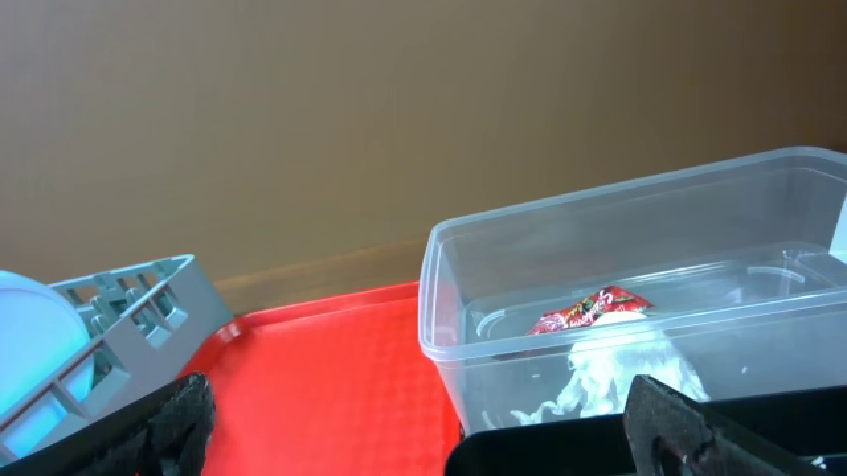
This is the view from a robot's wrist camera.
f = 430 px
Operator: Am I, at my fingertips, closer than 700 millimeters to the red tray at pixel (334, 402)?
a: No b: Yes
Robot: b
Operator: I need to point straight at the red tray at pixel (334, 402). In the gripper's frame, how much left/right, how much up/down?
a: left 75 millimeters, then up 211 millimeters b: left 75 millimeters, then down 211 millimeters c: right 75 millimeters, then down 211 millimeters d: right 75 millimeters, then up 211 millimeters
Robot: b
